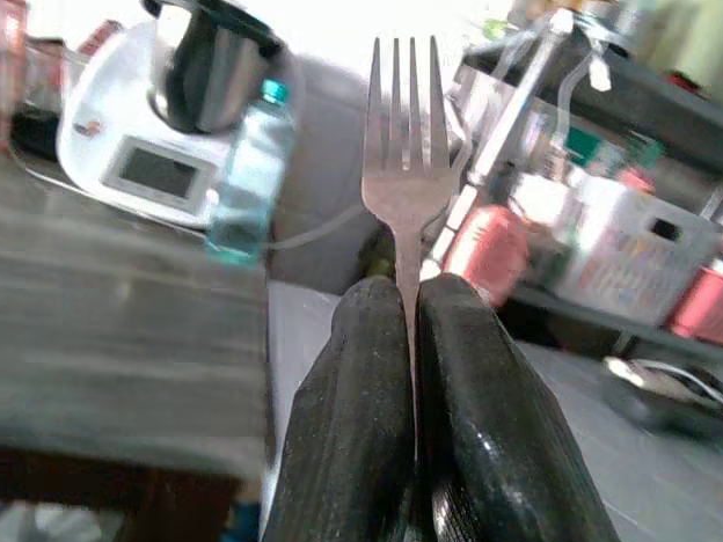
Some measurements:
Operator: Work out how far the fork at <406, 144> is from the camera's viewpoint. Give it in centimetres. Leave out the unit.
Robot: 12.3
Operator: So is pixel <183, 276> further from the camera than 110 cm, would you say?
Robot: No
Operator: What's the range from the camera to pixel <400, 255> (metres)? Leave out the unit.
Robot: 0.108
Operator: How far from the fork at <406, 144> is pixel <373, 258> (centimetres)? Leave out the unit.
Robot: 76.7
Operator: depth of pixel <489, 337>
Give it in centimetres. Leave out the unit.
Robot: 6.9
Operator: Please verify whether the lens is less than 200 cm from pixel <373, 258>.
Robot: Yes
